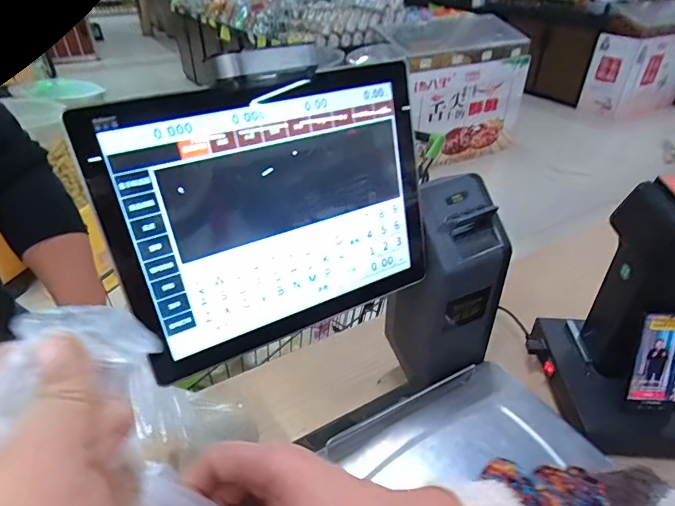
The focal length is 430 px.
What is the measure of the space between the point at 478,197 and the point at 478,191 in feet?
0.037

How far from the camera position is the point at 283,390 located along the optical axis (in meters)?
0.819

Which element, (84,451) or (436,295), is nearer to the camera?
(84,451)

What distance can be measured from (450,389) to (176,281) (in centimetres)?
43.2

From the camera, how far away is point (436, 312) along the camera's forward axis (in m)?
0.634

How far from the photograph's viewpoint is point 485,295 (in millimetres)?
635

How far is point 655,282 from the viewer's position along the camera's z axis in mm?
657

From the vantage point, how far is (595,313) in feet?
2.522

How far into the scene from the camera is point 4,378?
14.9 centimetres

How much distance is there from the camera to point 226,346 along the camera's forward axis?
0.474m

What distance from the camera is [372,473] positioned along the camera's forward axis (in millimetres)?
565

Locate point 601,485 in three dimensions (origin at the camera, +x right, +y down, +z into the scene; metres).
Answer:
(0.186, 0.164, 0.306)

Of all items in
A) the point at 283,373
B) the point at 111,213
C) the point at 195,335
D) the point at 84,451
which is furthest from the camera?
the point at 283,373

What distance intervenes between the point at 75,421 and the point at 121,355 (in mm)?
29

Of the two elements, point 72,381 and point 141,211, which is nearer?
point 72,381

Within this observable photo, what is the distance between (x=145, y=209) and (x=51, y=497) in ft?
1.005

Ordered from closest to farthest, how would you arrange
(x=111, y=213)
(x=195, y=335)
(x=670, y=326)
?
(x=111, y=213) < (x=195, y=335) < (x=670, y=326)

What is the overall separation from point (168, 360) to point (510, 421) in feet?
1.528

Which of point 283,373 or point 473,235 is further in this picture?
point 283,373

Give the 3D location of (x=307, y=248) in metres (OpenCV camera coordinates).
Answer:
(-0.034, -0.006, 0.491)

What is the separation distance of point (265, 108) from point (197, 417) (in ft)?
1.286

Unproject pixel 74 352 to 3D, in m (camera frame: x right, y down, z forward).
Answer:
(-0.097, 0.037, 0.160)

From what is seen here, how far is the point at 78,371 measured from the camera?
0.516 feet
